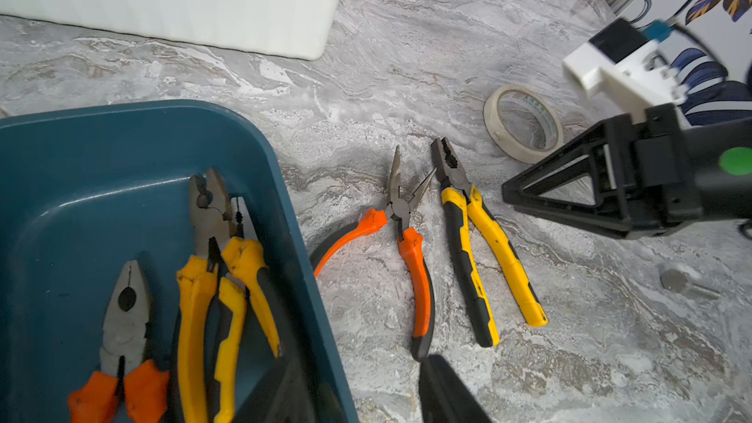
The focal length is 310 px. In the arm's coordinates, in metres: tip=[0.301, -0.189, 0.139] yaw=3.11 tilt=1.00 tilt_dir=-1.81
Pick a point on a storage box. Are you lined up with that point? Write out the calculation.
Storage box: at (13, 152)
Going straight down, the gripper lands at: (299, 377)
Error right in the image ≈ -0.165 m
Error up in the image ≈ 0.099 m
Image right, in the arm's axes = (cos(yaw), sin(yaw)) = (cos(3.11), sin(3.11)) = (-1.000, 0.032)
Image up, in the arm's axes = (-sin(yaw), cos(yaw)) = (-0.032, -1.000)
Move = error right · image right + error up · image up = -0.165 · (-1.000, 0.032) + 0.099 · (-0.032, -1.000) = (0.162, -0.104) m
Goal = tip + move = (0.301, -0.189) + (0.162, -0.104) = (0.463, -0.293) m
Distance to move = √(0.162² + (-0.104)²) = 0.193 m
Lined up (within 0.02 m)? 0.193 ≥ 0.02, so no
